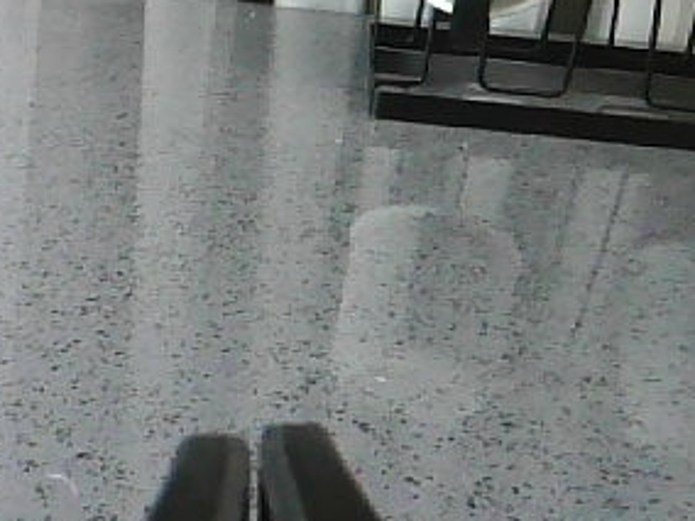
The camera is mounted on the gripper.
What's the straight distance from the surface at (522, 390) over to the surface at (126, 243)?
Approx. 5.9 in

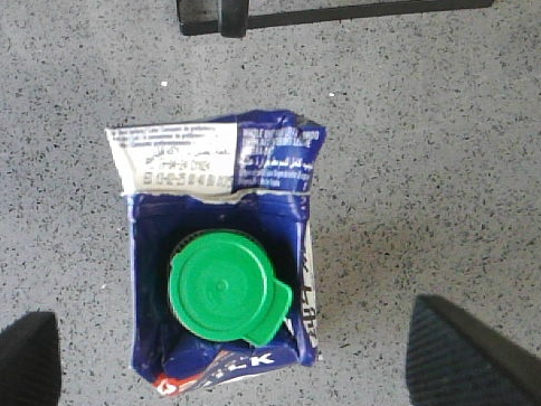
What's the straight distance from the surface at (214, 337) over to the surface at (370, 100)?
Approx. 10.8 in

